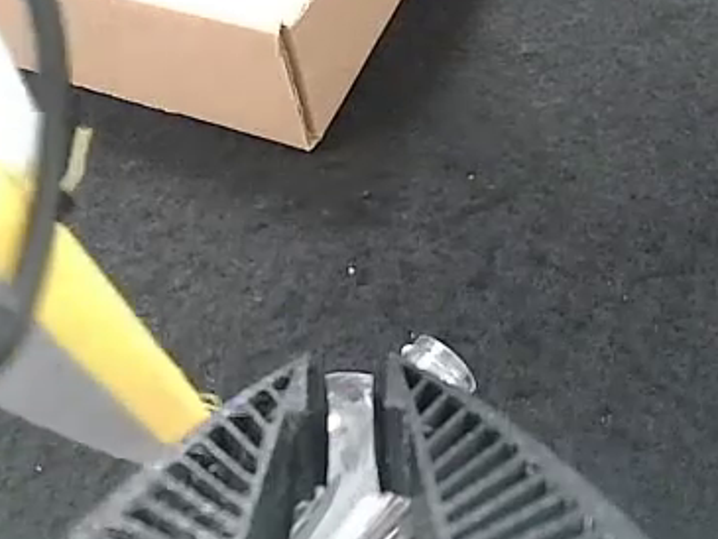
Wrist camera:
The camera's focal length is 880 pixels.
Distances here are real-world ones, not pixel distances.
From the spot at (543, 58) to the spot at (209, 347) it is 0.130 metres.
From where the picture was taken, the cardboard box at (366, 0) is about 0.253 metres away.
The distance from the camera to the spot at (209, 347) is 0.232 metres.
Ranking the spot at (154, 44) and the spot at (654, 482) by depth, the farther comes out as the spot at (154, 44).
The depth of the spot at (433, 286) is 0.231 metres.
